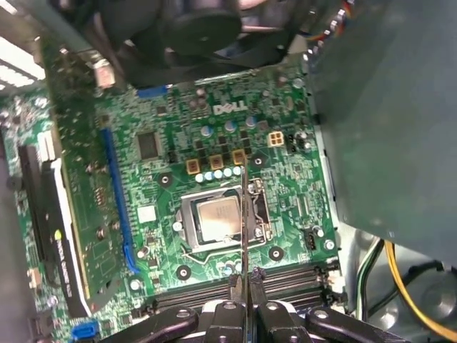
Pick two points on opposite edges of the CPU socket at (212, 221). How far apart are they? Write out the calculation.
Actual size ≈ 4.6 cm
Endpoints: (207, 191), (217, 249)
Size in the image = √((217 − 207)² + (249 − 191)²) = 59 px
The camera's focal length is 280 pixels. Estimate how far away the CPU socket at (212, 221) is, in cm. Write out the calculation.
Distance from the camera = focal length × actual size / size in the image = 280 × 4.6 / 59 = 21.8 cm
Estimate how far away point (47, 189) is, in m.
0.154
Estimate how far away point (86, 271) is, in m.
0.152
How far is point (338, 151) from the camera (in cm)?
21.4
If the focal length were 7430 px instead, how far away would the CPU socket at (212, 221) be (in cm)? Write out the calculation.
Distance from the camera = focal length × actual size / size in the image = 7430 × 4.6 / 59 = 579.3 cm
